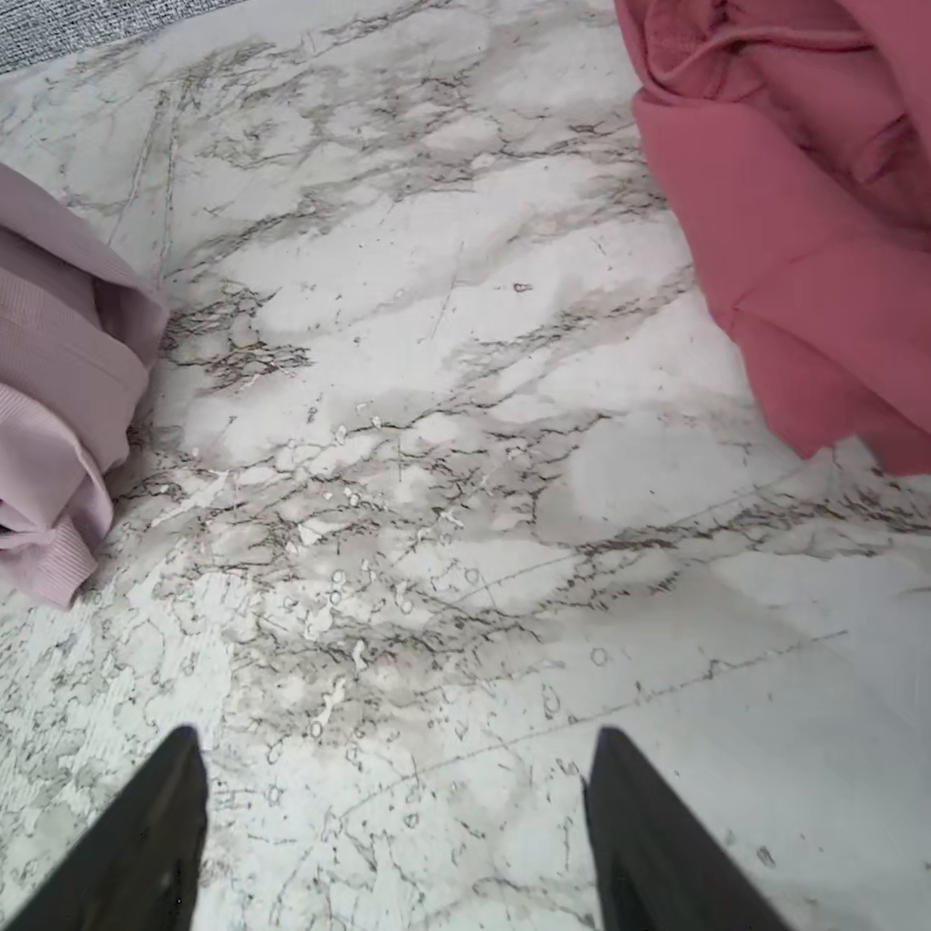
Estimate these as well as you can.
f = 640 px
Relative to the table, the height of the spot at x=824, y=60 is 6.4 cm.
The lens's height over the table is 24.4 cm.
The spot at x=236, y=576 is 0.0 cm above the table.
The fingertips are 14.5 cm off the table.
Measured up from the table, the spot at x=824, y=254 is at 5.6 cm.
